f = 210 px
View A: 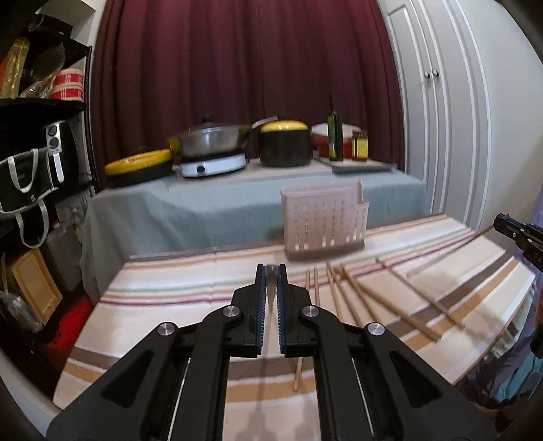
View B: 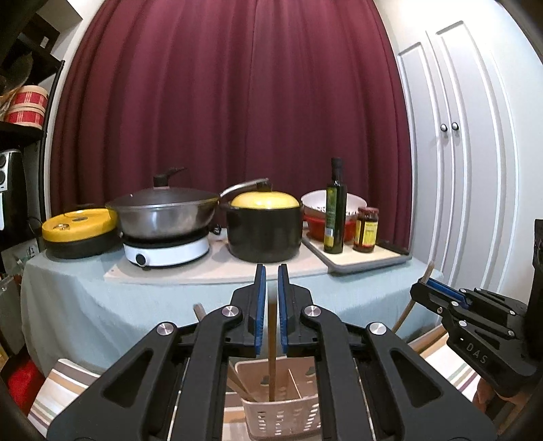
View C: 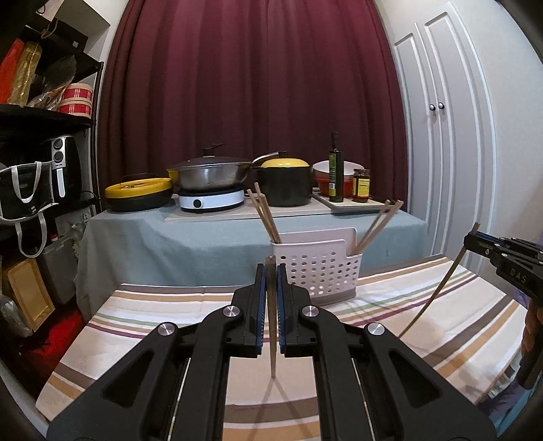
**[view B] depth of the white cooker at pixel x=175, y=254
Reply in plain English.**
The distance from the camera to the white cooker at pixel x=175, y=254 is 0.456 m.

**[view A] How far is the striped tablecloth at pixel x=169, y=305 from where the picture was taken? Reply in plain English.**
Looking through the camera, the striped tablecloth at pixel x=169, y=305 is about 0.325 m away.

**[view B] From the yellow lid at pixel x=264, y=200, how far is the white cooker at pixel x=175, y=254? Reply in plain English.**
A string stretched from the yellow lid at pixel x=264, y=200 to the white cooker at pixel x=175, y=254 would measure 0.259 m.

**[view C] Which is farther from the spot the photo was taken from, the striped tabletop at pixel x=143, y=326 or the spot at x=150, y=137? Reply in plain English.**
Comparing the striped tabletop at pixel x=143, y=326 with the spot at x=150, y=137, the object at greater depth is the spot at x=150, y=137.

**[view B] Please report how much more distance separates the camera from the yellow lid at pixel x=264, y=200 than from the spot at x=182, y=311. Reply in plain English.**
How much farther the yellow lid at pixel x=264, y=200 is than the spot at x=182, y=311 from the camera: 0.154 m.

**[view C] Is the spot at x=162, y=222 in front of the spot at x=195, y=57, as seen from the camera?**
yes

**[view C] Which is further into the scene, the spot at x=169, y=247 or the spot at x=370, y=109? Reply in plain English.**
Seen from the camera, of the spot at x=169, y=247 and the spot at x=370, y=109 the further one is the spot at x=370, y=109.

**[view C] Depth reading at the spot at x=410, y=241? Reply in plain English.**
Looking through the camera, the spot at x=410, y=241 is about 0.656 m away.

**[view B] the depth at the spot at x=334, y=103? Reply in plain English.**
Seen from the camera, the spot at x=334, y=103 lies at a depth of 0.840 m.

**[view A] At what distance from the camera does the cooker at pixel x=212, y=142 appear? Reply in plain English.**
Relative to the camera, the cooker at pixel x=212, y=142 sits at a depth of 0.638 m.

